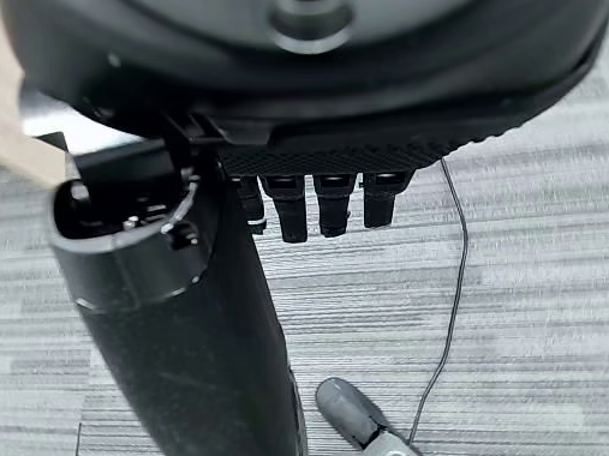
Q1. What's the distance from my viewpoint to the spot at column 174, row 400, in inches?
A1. 3 in

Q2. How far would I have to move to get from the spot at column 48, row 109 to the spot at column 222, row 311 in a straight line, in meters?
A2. 0.04 m

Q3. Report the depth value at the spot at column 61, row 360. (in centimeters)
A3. 72 cm

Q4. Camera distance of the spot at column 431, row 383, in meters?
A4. 0.59 m

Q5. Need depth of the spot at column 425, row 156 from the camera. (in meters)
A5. 0.08 m

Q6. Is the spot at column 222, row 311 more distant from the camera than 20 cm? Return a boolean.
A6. false

